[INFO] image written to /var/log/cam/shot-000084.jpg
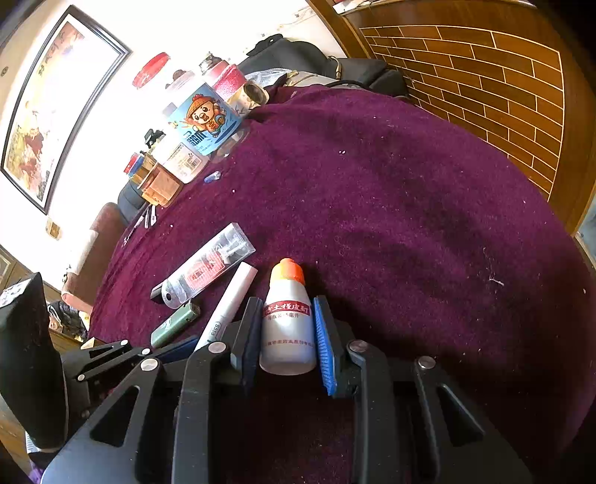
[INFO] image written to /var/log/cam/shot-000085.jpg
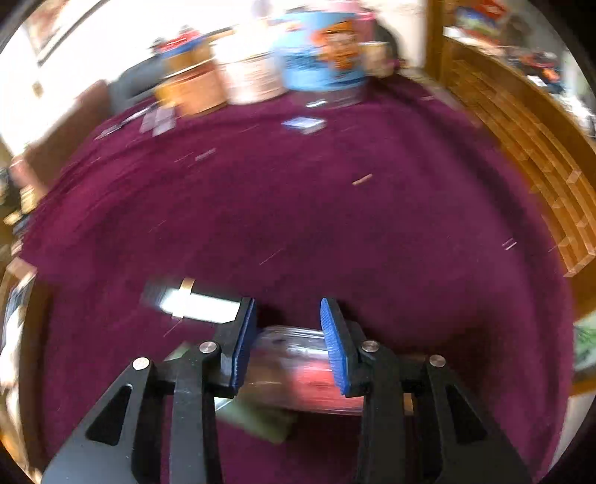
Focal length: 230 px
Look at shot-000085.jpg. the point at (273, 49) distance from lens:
210 mm
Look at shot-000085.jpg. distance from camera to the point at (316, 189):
174 mm
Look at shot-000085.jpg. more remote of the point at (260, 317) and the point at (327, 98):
The point at (327, 98)
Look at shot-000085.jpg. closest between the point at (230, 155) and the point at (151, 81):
The point at (230, 155)
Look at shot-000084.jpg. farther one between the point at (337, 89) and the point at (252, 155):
The point at (252, 155)
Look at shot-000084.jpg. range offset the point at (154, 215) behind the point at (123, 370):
381 mm
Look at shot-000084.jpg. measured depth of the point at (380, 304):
105 mm
